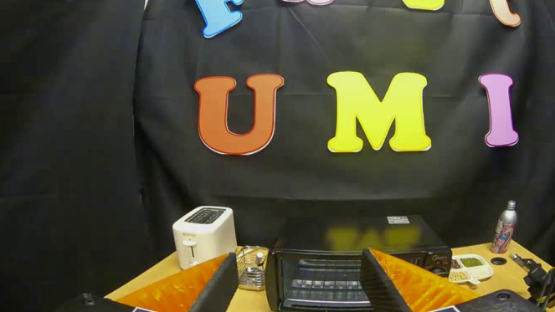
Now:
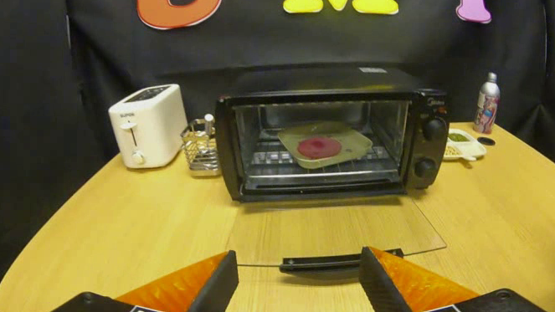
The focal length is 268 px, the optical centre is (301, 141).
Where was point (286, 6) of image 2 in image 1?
[330, 145]
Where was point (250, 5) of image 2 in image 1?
[299, 141]
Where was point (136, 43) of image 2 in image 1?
[195, 161]
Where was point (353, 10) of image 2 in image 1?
[390, 149]
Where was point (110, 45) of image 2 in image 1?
[172, 155]
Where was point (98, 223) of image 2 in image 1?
out of view
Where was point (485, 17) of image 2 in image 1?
[513, 140]
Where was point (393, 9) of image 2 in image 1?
[426, 145]
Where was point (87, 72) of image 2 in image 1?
[147, 172]
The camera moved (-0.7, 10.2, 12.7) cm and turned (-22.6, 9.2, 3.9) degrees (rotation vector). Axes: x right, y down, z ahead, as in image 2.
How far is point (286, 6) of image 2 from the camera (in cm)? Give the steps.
In image 1: (330, 145)
Lens distortion: too large to triangulate
Depth ≈ 63.7 cm
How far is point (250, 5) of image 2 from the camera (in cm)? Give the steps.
In image 1: (299, 141)
Lens distortion: too large to triangulate
Depth ≈ 63.0 cm
